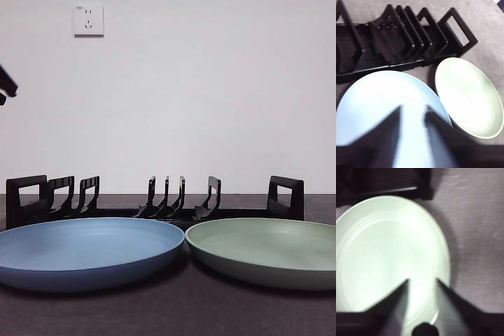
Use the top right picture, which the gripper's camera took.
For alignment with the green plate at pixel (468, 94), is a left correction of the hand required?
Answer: no
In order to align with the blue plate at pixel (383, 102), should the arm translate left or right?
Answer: left
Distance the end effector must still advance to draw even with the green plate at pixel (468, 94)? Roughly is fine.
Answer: 29 centimetres
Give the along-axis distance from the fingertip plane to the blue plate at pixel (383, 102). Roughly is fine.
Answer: 17 centimetres
